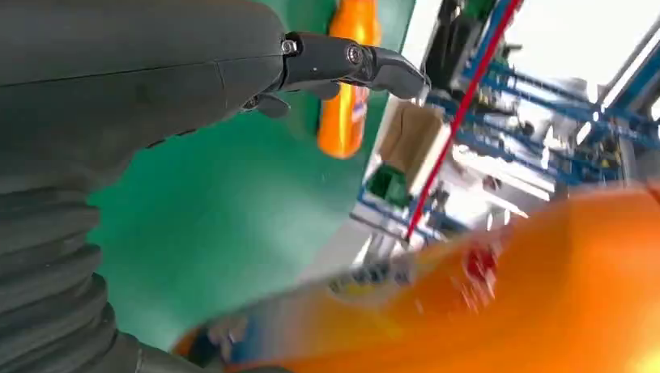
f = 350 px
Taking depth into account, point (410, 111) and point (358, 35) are 67.0 centimeters apart.
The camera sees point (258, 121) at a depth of 47.6 centimeters.
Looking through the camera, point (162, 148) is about 34.1 centimeters away.
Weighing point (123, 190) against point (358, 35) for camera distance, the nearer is point (123, 190).
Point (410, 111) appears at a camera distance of 111.5 centimeters.
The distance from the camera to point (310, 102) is 59.1 centimeters.
